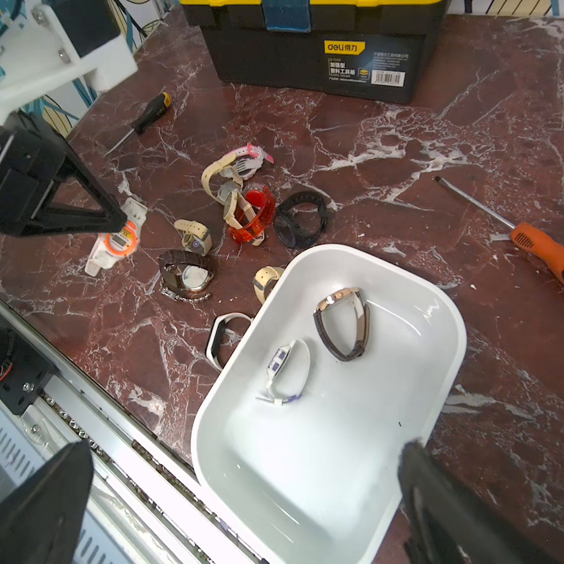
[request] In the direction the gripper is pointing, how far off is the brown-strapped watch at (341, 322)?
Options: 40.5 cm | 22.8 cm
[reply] 22.8 cm
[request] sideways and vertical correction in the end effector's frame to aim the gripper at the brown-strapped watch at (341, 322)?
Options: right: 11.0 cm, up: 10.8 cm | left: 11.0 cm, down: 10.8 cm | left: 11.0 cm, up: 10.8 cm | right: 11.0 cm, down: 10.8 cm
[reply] right: 11.0 cm, down: 10.8 cm
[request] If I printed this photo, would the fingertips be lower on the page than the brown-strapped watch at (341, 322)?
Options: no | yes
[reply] yes
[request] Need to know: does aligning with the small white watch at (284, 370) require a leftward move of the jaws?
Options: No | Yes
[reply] No
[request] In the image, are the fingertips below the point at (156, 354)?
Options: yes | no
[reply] yes
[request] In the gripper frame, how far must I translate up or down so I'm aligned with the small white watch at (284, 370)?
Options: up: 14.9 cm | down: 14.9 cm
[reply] down: 14.9 cm
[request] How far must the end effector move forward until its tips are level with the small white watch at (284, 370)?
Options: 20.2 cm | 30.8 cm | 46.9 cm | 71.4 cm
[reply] 20.2 cm
